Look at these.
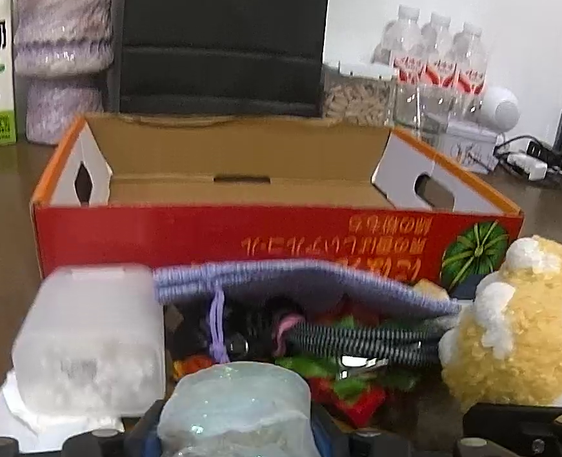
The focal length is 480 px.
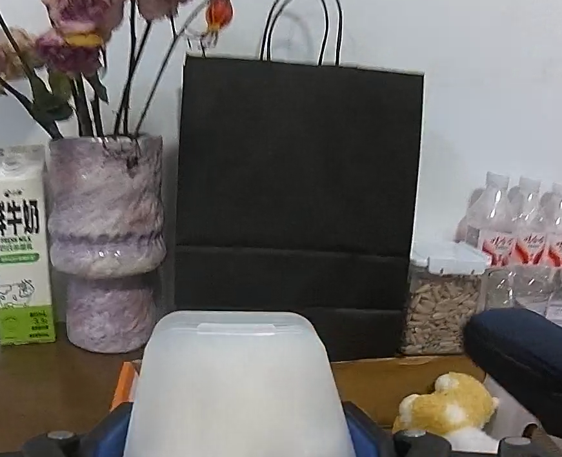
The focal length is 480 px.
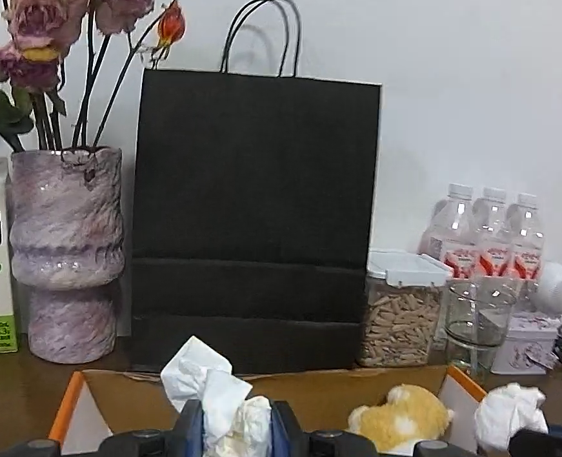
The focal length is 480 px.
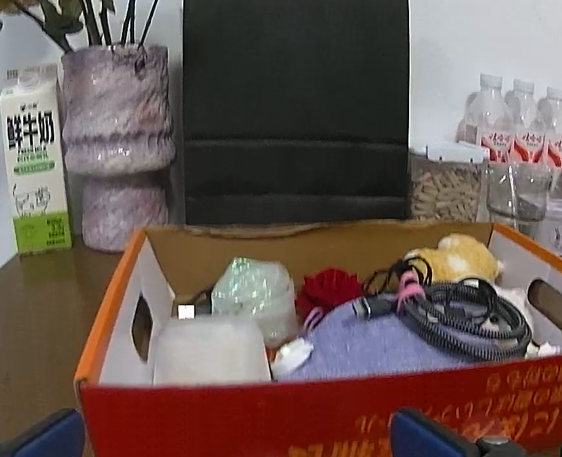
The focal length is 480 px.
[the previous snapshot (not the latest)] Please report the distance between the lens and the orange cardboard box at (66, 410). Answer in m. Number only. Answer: 0.285
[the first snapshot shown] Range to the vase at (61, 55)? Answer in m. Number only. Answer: 0.523
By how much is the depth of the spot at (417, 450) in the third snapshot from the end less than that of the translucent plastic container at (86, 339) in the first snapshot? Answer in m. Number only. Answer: 0.089
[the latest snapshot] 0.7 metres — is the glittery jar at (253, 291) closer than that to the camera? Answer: yes
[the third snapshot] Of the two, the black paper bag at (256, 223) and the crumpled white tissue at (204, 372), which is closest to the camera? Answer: crumpled white tissue
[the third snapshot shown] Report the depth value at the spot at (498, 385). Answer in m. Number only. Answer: 0.537
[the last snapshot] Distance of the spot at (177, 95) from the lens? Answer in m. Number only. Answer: 0.586
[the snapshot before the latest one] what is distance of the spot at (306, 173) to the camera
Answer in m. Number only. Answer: 0.505
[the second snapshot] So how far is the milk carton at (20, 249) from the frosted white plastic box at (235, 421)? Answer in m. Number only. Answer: 0.476
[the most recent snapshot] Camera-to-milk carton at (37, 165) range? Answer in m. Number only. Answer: 0.528
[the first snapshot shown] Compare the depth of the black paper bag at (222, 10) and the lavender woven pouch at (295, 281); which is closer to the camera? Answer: lavender woven pouch
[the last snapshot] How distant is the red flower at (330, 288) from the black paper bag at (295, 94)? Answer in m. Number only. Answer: 0.248
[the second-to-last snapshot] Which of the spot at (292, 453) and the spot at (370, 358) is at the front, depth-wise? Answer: spot at (292, 453)
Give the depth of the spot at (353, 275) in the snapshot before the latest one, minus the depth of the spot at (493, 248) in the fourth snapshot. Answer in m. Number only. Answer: 0.095
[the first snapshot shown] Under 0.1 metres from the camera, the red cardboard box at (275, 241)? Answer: no
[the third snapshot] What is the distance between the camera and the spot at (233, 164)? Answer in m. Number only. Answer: 0.497
